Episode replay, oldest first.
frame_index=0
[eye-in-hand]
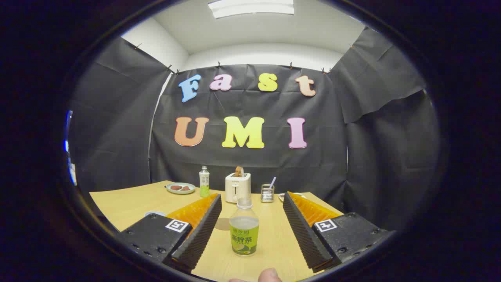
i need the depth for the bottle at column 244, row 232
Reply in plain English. 7.2 inches from the camera.
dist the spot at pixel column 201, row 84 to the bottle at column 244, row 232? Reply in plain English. It's about 52.6 inches.
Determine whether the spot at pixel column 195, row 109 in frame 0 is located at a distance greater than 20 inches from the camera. Yes
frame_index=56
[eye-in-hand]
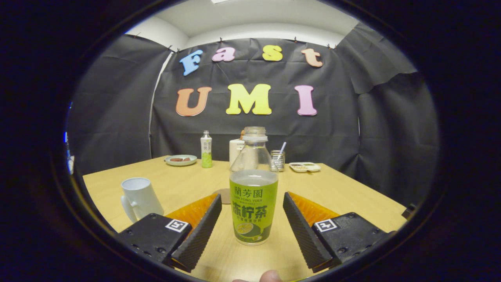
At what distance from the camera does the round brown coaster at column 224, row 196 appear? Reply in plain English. 12.5 inches.
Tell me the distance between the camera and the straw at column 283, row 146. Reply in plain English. 27.1 inches.
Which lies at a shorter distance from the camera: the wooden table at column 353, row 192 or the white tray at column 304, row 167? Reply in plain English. The wooden table.
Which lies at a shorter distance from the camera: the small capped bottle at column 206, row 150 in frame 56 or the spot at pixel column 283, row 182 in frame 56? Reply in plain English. The spot at pixel column 283, row 182 in frame 56 sits closer.
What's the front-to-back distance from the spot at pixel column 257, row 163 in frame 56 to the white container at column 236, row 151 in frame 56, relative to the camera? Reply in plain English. It's 15.9 inches deeper.
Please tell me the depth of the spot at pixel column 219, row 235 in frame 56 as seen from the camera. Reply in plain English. It's roughly 6.1 inches from the lens.
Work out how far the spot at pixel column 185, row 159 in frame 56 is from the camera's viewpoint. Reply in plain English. Close to 26.9 inches.
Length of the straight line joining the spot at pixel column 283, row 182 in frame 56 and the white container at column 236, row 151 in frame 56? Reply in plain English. Somewhere around 9.8 inches.
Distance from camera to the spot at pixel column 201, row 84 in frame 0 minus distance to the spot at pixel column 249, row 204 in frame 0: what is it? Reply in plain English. 33.6 inches farther.
